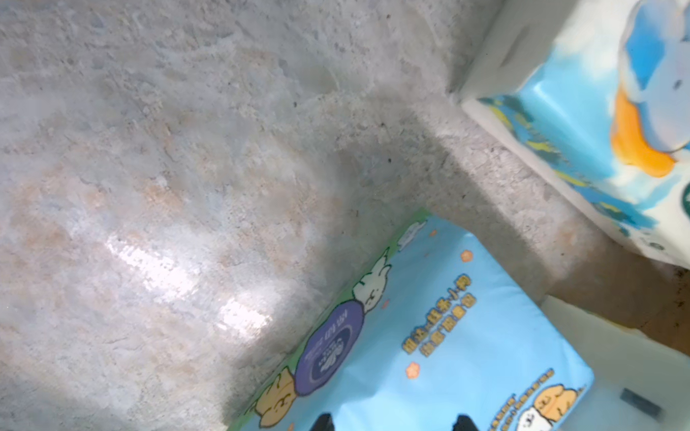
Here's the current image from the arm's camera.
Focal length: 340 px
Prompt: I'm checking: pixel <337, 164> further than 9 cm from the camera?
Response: yes

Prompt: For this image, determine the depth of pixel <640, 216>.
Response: 12.9 cm

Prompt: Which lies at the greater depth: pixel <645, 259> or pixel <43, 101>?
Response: pixel <645, 259>

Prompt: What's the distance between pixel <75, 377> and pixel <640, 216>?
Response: 24.6 cm

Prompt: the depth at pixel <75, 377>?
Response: 15.6 cm

